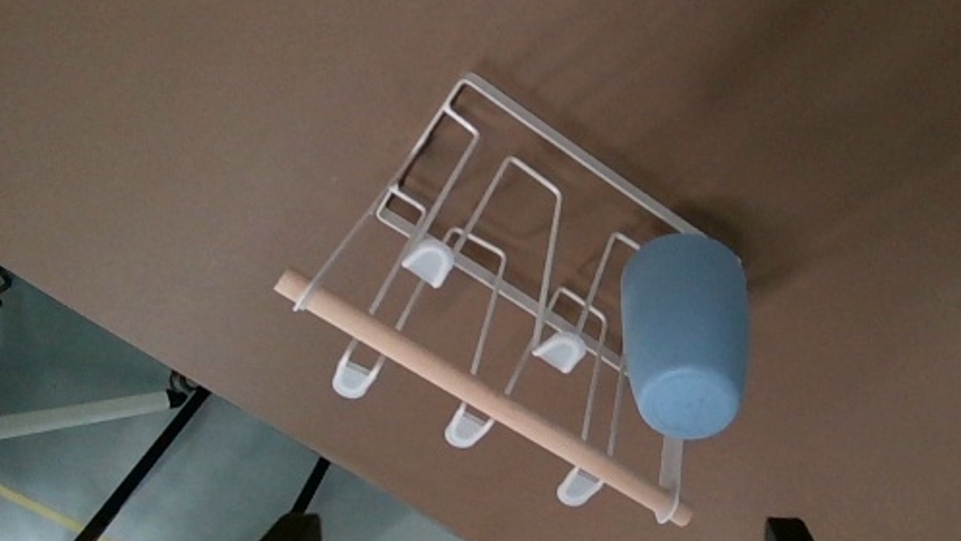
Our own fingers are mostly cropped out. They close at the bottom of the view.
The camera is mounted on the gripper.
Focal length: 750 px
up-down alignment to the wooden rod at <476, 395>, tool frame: 0.03 metres down
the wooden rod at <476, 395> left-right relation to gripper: Left
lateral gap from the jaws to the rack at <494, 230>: 0.06 metres left
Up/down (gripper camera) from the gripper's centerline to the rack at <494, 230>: Up
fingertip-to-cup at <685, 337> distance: 0.23 metres
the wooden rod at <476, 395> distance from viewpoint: 0.38 metres
